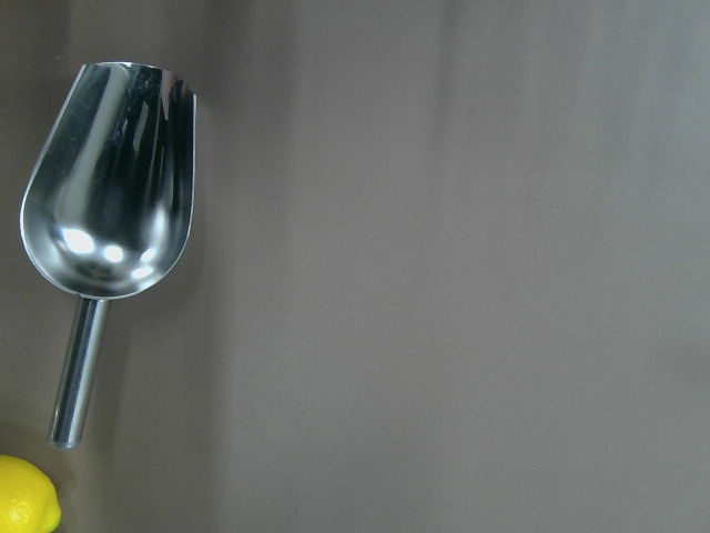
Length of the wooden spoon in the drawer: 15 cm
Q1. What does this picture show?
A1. A shiny metal scoop lies on a plain grey surface, with part of a yellow lemon in the bottom left corner.

Q2. distance from camera to the lemon at (21, 506)?
A2. 33.0 centimeters

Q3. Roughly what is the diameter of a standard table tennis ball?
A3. About 40 mm

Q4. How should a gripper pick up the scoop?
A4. Grip it firmly by its straight handle.

Q5. How far off is the steel scoop at (111, 182) from whoever took this picture?
A5. 31.7 centimeters

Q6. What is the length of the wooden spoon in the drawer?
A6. The wooden spoon is 15 cm long.

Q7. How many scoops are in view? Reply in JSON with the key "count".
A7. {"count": 1}

